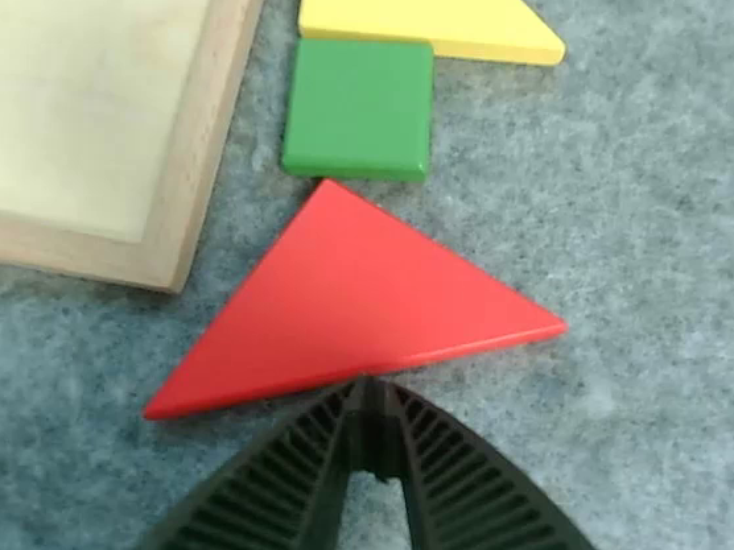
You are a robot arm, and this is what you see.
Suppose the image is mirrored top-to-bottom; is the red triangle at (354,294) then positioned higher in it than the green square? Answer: Yes.
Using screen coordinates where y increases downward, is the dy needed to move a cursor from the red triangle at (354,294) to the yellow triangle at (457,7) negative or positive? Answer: Negative.
